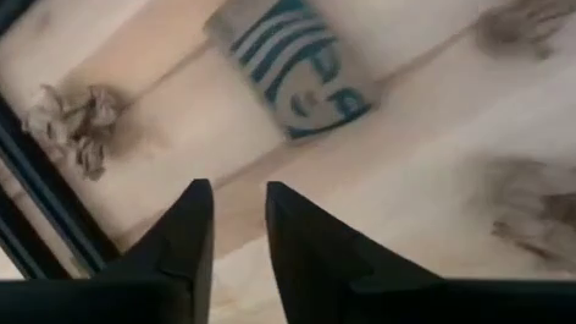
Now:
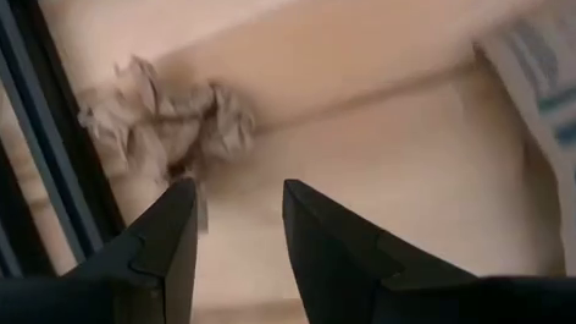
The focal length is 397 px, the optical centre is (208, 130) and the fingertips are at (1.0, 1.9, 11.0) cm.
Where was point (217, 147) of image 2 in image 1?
[101, 121]
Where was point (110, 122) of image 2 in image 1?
[39, 125]
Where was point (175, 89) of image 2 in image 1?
[74, 96]
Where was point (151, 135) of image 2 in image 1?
[59, 124]
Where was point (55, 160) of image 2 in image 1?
[19, 163]
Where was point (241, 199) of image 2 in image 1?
[131, 150]
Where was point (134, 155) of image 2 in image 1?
[52, 137]
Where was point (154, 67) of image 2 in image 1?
[54, 88]
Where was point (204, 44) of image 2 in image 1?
[82, 66]
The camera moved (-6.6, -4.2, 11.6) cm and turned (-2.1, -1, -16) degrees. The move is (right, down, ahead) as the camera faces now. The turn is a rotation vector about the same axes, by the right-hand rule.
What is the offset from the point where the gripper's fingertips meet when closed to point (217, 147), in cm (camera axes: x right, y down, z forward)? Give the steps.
In image 1: (101, 121)
Lens distortion: small
Without the rotation = (101, 121) rotated by (2.1, 1, 16) degrees = (117, 79)
Disparity in x = 117 − 217 = -100 px
Pixels from centre = 117 − 208 = -91 px
Depth = (focal length × move right − pixels from centre × move ahead) / disparity = (397 × (-6.6) − (-91) × 11.6) / (-100) = (-2620.2 − (-1055.6)) / (-100) = -1564.6 / (-100) = 15.6 cm
Right of the camera = (x − centre x) × depth / focal length = (217 − 208) × 15.6 / 397 = 0.4 cm
Down from the camera = (y − centre y) × depth / focal length = (147 − 130) × 15.6 / 397 = 0.7 cm
Offset = (right, down, depth) − fingertips = (0.4, 0.7, 15.6) − (1.0, 1.9, 11.0) = (-0.6, -1.2, 4.6) cm
Would the fingertips close on that exact spot? no
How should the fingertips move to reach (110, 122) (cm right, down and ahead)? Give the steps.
In image 1: (39, 125)
Lens distortion: small
Without the rotation = (39, 125) rotated by (2.1, 1, 16) degrees = (56, 65)
Disparity in y = 65 − 122 = -57 px
Pixels from centre = 65 − 130 = -65 px
Depth = (focal length × move down − pixels from centre × move ahead) / disparity = (397 × (-4.2) − (-65) × 11.6) / (-57) = (-1667.4 − (-754)) / (-57) = -913.4 / (-57) = 16.0 cm
Right of the camera = (x − centre x) × depth / focal length = (110 − 208) × 16.0 / 397 = -3.9 cm
Down from the camera = (y − centre y) × depth / focal length = (122 − 130) × 16.0 / 397 = -0.3 cm
Offset = (right, down, depth) − fingertips = (-3.9, -0.3, 16.0) − (1.0, 1.9, 11.0) = (-4.9, -2.2, 5.0) cm
Would the fingertips close on that exact spot? no
